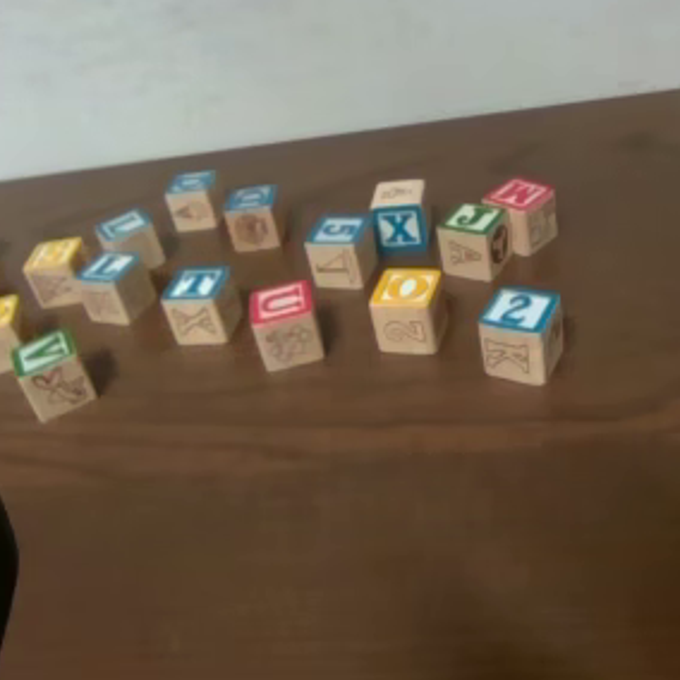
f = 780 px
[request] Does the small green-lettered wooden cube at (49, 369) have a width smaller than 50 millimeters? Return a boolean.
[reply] True
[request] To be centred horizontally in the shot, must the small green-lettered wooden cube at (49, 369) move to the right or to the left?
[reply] Right.
